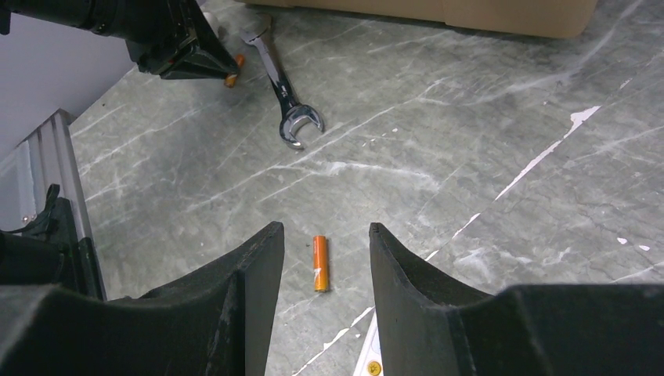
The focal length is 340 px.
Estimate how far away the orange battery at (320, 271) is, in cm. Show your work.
True size ≈ 4.3 cm
Edges: (319, 236), (321, 291)
Size in the image = √((321 − 319)² + (291 − 236)²) = 55 px
Depth = focal length × true size / size in the image = 340 × 4.3 / 55 = 26.6 cm
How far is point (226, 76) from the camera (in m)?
0.402
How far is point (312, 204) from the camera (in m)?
0.296
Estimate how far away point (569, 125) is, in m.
0.243
